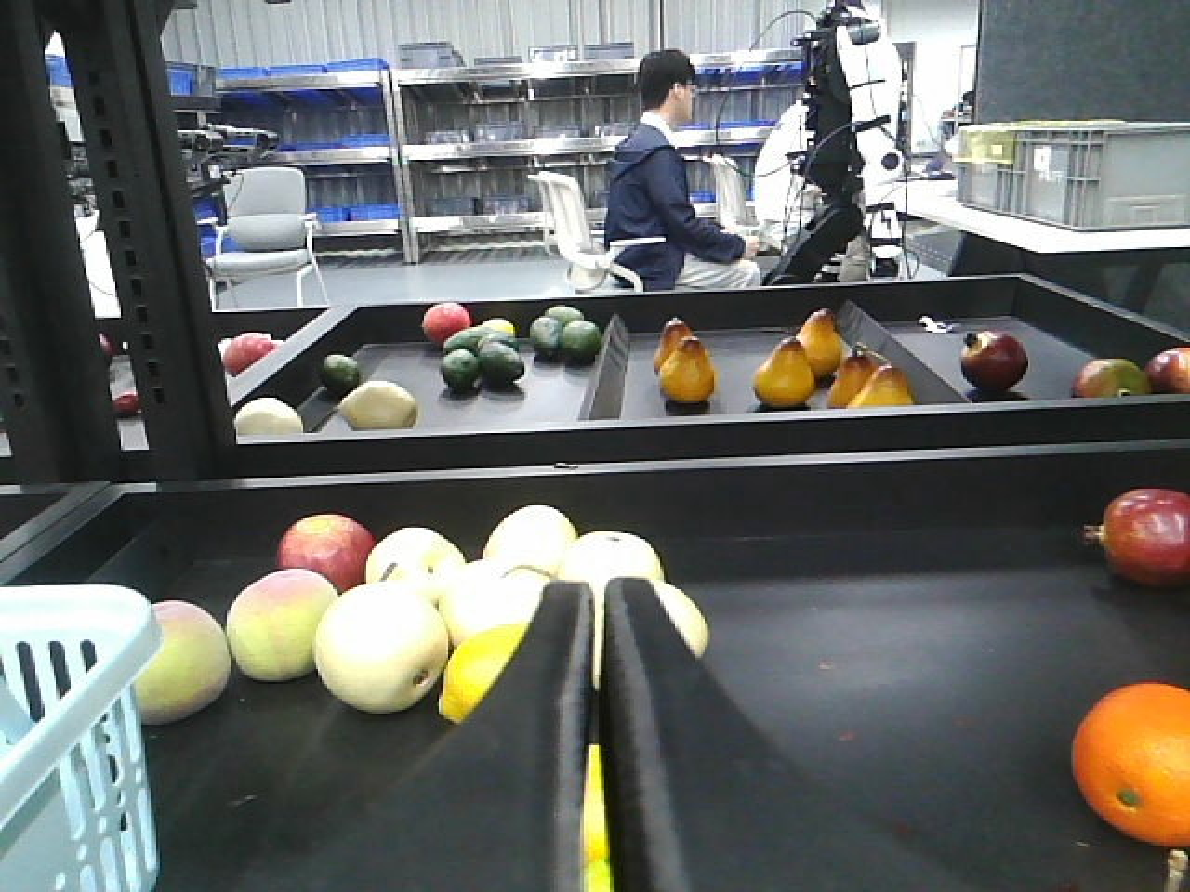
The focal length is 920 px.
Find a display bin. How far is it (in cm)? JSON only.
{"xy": [919, 623], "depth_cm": 68.4}
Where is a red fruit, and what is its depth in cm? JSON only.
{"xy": [1142, 534], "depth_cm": 68.6}
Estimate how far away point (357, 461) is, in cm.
93.0
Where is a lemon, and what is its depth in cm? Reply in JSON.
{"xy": [480, 658], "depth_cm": 56.9}
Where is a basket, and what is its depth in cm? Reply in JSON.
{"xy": [77, 813], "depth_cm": 39.6}
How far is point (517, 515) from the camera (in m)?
0.737
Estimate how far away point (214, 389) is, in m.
0.892
